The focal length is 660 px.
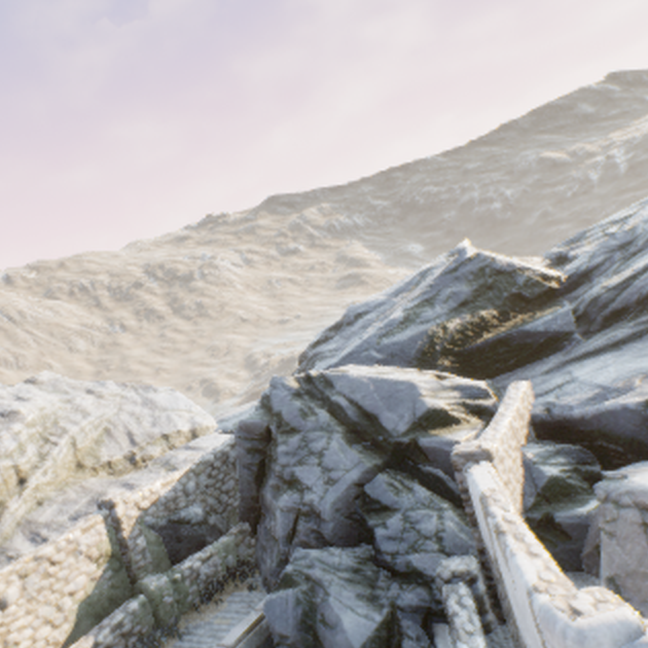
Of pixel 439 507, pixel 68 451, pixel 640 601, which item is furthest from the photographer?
pixel 68 451

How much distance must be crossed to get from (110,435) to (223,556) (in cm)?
844

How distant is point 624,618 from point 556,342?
14.6 m

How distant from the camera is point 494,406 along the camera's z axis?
54.2 ft

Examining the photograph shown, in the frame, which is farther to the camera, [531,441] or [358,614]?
[531,441]

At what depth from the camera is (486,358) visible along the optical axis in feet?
68.1

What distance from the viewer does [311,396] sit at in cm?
1766

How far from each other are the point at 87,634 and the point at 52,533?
4.07m

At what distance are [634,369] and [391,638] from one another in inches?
326

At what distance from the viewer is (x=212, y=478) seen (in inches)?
749

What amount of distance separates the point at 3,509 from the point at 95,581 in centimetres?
546

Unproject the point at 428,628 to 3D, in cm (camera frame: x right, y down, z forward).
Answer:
(191, 589, 1294)

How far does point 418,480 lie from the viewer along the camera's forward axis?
15.2 metres

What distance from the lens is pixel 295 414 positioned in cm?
1712

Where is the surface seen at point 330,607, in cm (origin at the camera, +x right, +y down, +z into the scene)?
(4, 579, 1333)

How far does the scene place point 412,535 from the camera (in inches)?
551

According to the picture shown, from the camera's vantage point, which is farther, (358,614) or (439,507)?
(439,507)

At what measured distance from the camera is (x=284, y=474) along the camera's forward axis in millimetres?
15827

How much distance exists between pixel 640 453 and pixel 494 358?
6.41 m

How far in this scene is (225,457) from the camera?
64.6ft

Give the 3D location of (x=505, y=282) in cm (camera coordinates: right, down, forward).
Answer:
(564, -124, 2258)

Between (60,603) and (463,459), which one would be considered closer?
(463,459)

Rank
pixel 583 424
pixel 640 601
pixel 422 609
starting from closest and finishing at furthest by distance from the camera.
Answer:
1. pixel 640 601
2. pixel 422 609
3. pixel 583 424
